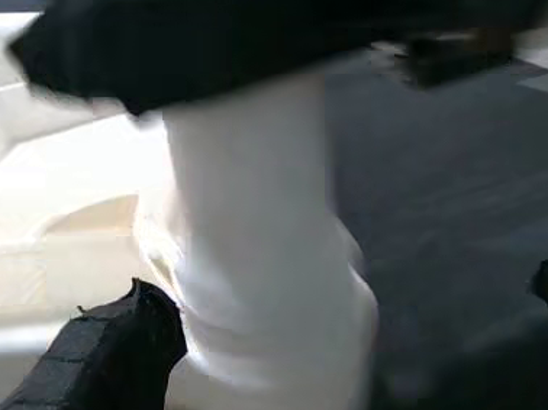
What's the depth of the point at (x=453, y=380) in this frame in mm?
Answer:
201 millimetres
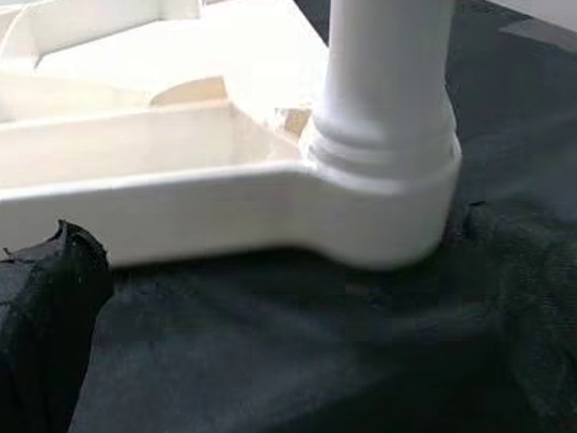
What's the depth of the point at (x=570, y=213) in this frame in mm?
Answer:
220 millimetres
